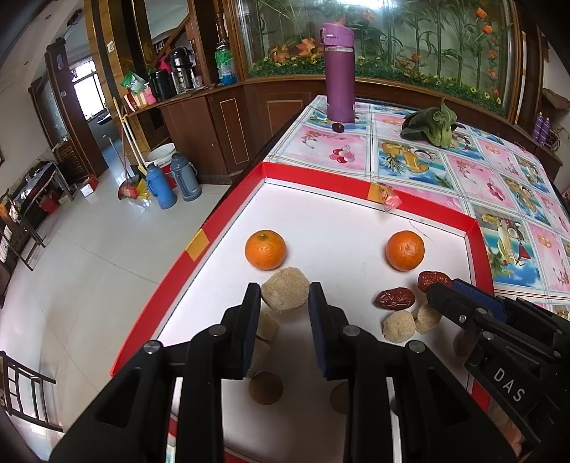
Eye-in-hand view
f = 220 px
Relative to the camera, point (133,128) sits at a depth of 139.0 cm.
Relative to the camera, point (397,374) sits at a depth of 6.1 cm.
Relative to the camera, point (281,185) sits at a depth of 25.3 cm.
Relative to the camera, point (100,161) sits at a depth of 229.2 cm.
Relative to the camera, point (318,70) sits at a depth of 97.4 cm.
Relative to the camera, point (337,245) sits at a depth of 19.2 cm.
